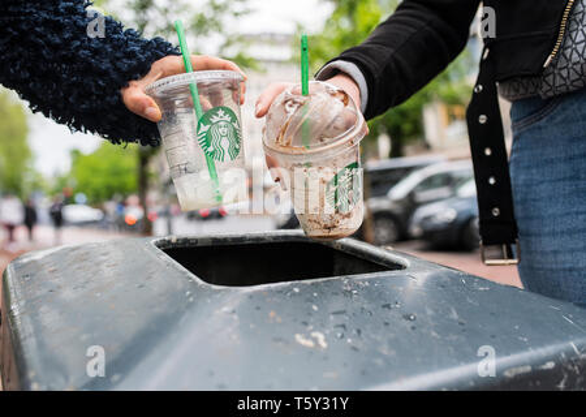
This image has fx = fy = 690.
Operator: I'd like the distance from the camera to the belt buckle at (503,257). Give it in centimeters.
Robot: 83.0 centimeters.
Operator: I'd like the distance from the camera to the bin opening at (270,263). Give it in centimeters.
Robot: 88.7 centimeters.
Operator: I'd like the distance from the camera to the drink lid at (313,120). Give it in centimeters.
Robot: 66.0 centimeters.
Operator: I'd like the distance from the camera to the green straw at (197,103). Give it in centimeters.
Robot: 71.0 centimeters.
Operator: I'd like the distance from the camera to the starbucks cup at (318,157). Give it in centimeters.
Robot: 65.0 centimeters.
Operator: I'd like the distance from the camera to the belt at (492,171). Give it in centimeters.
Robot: 82.5 centimeters.
